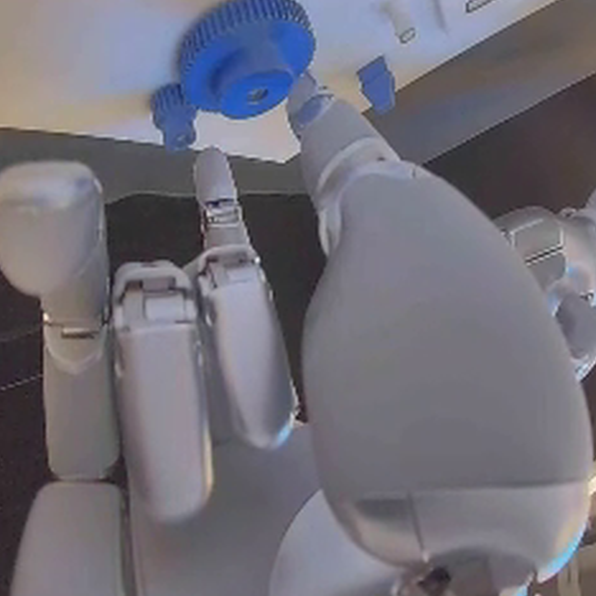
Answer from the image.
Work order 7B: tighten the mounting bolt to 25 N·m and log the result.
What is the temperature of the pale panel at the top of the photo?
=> The photo can't show the panel's temperature, so I can't tell.
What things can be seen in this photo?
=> The photo shows a grey robotic hand, a large blue gear, smaller blue parts and a pale panel against a dark background.
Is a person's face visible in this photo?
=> No, there is no person's face in view.
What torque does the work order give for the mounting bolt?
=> The work order gives a torque of 25 N·m.
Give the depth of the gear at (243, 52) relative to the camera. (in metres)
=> It's about 0.113 m away.
